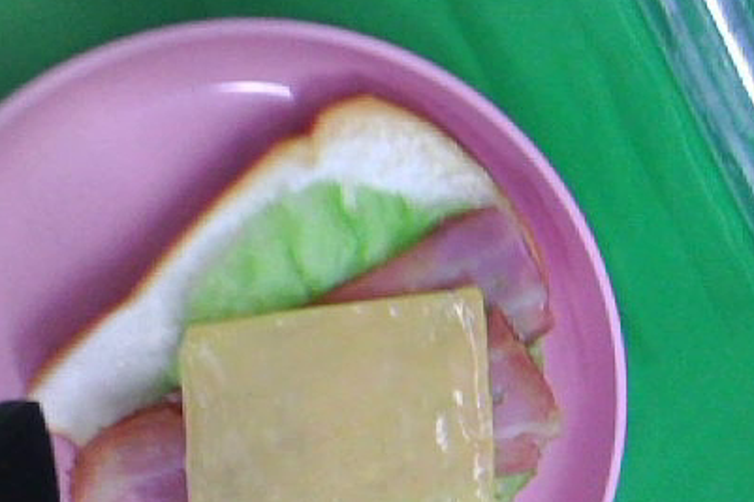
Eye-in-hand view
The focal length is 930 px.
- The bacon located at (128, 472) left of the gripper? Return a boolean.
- true
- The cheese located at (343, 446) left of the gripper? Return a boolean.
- true
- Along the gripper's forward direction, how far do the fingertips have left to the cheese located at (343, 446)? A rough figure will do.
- Close to 11 cm.
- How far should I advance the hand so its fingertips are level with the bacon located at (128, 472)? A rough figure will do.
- Around 10 cm forward.
